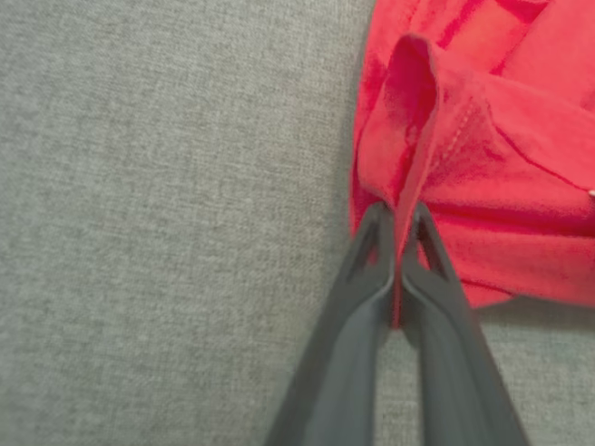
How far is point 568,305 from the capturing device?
13.3cm

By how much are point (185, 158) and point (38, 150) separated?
35 mm

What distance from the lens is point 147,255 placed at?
11.8cm

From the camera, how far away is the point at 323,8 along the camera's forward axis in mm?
165

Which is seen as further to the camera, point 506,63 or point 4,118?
point 506,63

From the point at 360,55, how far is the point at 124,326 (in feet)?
0.377

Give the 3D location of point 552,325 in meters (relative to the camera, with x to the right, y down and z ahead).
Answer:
(0.080, 0.033, 0.130)

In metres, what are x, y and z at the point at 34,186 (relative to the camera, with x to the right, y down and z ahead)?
(-0.063, -0.009, 0.120)

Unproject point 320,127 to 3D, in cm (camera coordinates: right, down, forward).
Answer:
(0.8, -3.1, 14.1)

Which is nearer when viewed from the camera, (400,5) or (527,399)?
(527,399)

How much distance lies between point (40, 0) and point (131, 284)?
0.308ft

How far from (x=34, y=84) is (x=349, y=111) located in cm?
8.9

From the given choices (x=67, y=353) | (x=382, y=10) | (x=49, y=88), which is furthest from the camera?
(x=382, y=10)

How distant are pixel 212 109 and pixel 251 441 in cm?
9.0

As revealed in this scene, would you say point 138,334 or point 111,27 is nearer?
point 138,334

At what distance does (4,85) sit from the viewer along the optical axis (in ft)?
0.423

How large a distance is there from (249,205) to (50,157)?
5.1cm

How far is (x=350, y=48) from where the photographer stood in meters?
0.159

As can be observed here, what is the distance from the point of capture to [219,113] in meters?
0.137

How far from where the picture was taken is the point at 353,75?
0.153m

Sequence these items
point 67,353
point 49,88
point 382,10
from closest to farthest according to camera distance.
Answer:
point 67,353 → point 49,88 → point 382,10

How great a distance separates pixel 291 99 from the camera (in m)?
0.144

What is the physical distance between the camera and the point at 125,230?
0.120 meters
